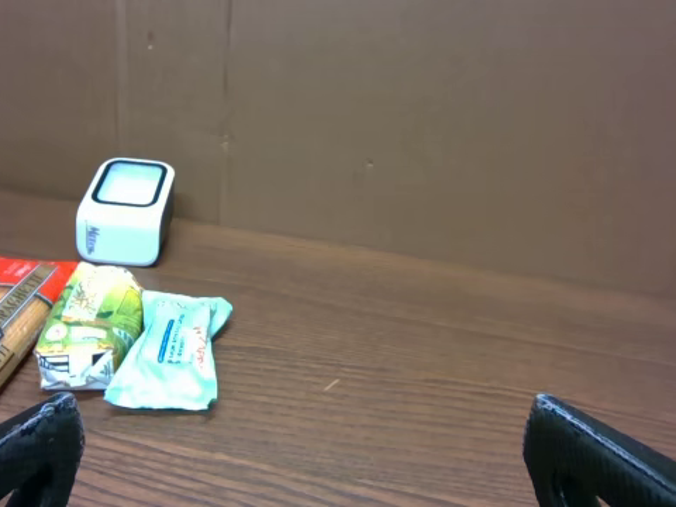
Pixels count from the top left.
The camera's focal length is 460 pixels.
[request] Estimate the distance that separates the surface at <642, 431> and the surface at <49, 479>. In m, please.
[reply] ~0.449 m
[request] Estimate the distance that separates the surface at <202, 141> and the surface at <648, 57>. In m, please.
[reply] ~0.536 m
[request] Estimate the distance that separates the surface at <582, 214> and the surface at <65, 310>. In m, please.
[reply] ~0.602 m
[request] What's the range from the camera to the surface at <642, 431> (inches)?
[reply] Around 15.5 in.
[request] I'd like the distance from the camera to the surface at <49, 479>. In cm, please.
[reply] Estimated at 8.0 cm.
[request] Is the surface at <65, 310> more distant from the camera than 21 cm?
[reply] Yes.
